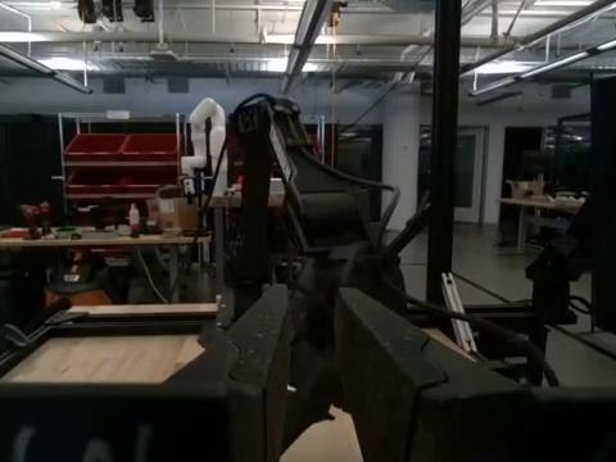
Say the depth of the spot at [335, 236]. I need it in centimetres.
41 centimetres.
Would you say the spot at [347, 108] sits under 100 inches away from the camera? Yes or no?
No.
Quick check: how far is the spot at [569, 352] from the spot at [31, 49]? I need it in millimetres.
5542 millimetres.
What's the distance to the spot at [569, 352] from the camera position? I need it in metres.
2.61 metres.
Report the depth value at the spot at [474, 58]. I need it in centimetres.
446 centimetres.
